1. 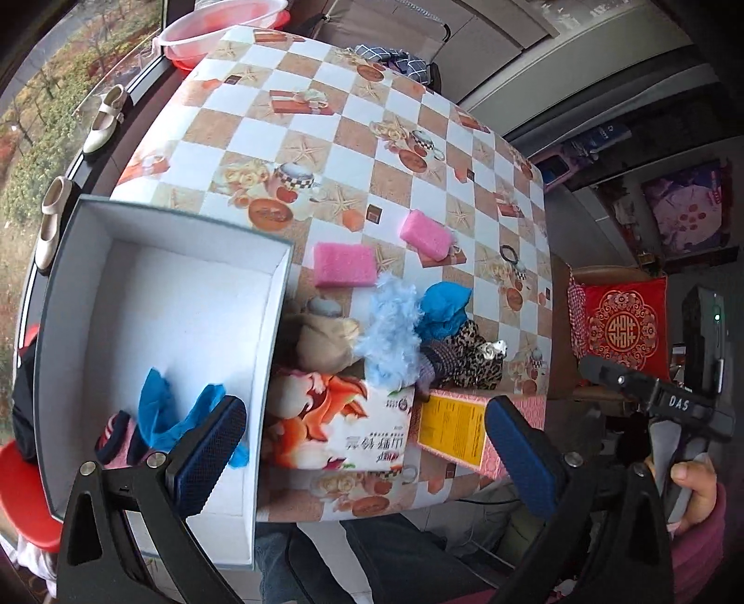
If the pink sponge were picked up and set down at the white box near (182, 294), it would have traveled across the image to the left.
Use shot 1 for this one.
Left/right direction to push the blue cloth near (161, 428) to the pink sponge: right.
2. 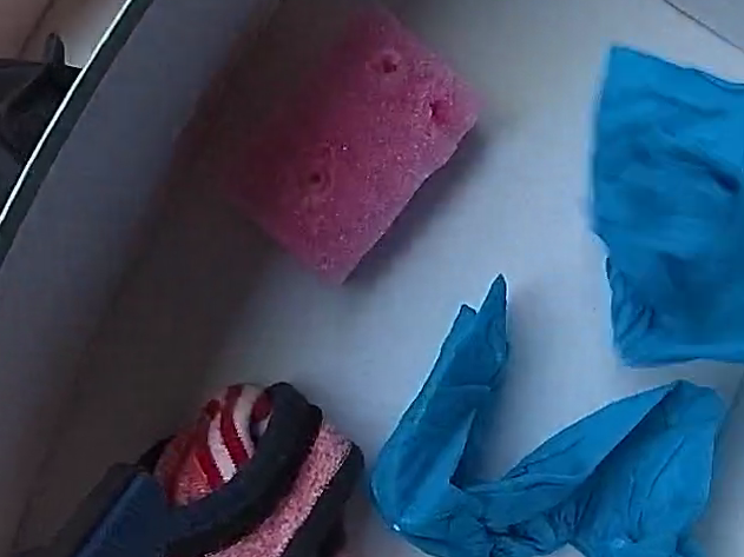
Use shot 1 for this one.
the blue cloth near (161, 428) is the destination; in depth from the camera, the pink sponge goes closer
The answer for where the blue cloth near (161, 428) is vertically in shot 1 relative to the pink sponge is down.
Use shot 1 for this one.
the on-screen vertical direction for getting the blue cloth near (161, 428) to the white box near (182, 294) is up
